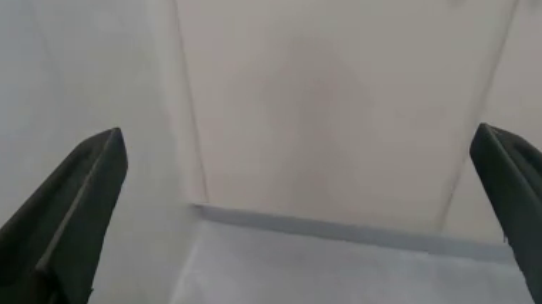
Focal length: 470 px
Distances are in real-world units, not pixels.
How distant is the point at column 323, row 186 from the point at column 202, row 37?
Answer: Approx. 302 mm.
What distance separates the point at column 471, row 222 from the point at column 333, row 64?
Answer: Approx. 358 mm.
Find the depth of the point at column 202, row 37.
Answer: Approx. 609 mm.
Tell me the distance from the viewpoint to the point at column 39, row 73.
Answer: Approx. 447 mm.
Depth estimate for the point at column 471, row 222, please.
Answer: Approx. 738 mm.
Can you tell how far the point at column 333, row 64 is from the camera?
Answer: Approx. 598 mm.
